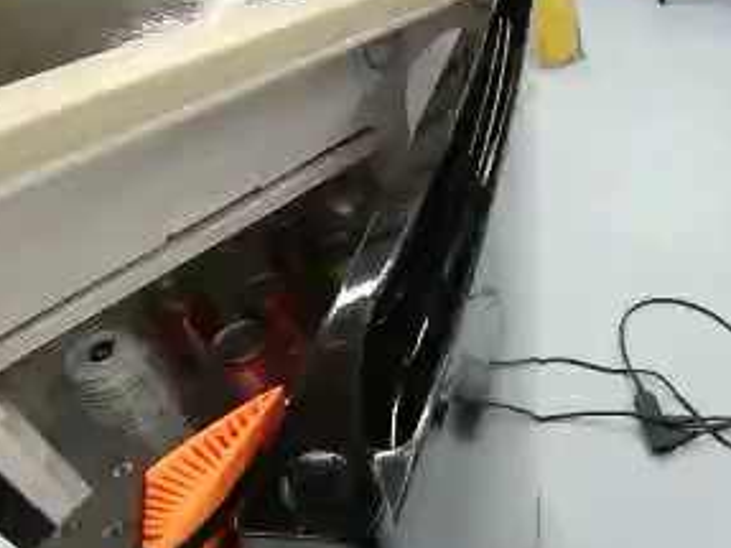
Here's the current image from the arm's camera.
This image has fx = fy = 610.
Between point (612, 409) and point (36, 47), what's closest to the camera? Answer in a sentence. Looking at point (612, 409) and point (36, 47), the camera sits closer to point (36, 47).
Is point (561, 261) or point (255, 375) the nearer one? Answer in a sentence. In the comparison between point (561, 261) and point (255, 375), the closer to the camera is point (255, 375).
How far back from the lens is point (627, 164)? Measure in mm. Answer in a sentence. The camera is separated from point (627, 164) by 1644 millimeters.
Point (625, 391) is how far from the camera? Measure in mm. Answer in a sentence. The distance between the lens and point (625, 391) is 1048 millimeters.
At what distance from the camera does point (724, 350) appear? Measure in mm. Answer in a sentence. The camera sees point (724, 350) at a depth of 1081 millimeters.
